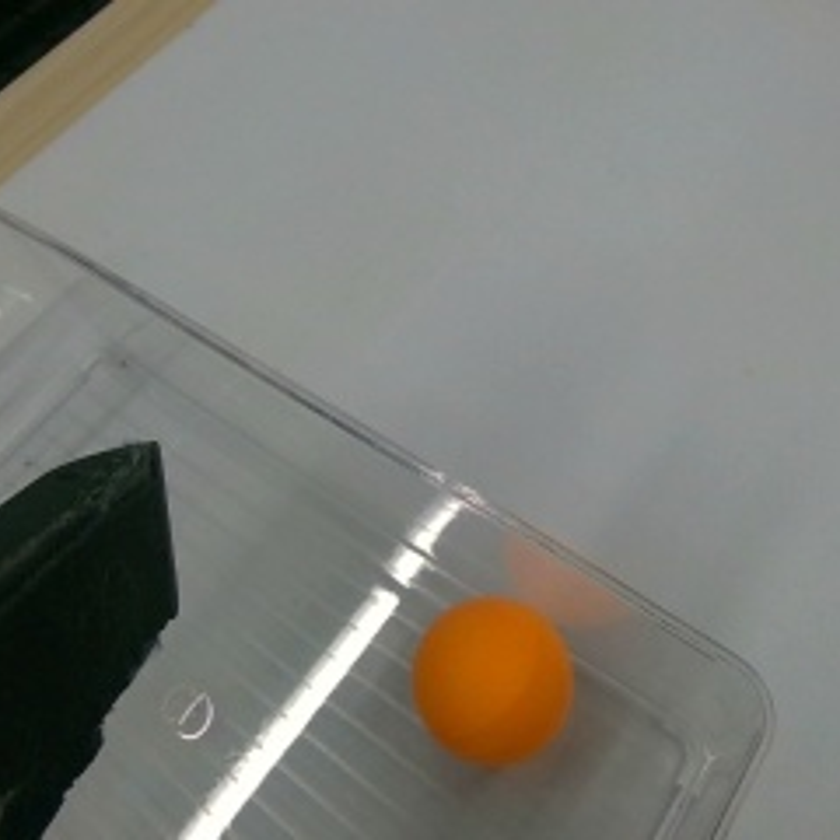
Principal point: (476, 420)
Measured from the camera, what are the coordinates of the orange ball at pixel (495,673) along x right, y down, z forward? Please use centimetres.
(0.4, 5.9, 17.7)
